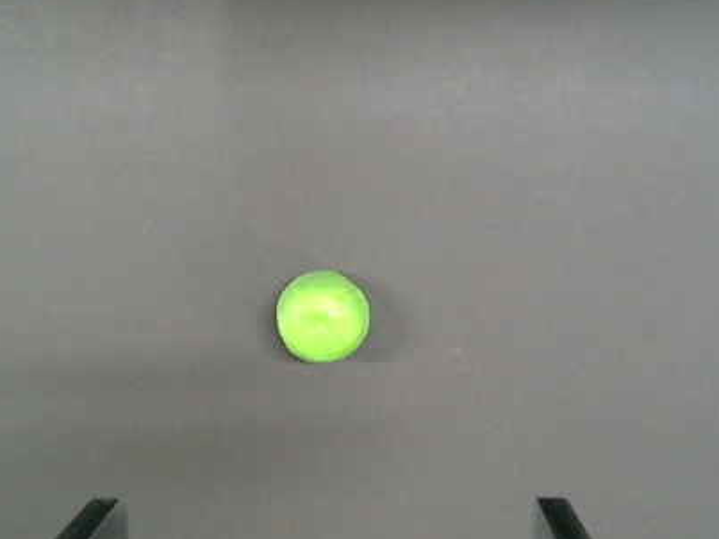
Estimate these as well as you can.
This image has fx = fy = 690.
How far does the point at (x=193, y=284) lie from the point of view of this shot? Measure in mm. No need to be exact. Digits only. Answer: 591
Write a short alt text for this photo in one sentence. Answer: A round, bright green object sits on a plain grey surface, with two dark gripper tips at the bottom edge.
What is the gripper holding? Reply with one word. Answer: Nothing
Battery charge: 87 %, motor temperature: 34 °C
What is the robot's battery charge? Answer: The battery charge is 87 %.
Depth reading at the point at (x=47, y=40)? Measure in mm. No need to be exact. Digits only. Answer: 565
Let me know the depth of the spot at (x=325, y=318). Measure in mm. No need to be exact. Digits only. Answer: 529
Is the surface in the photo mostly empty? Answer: Yes, it's mostly empty.
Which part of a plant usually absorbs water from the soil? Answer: The roots
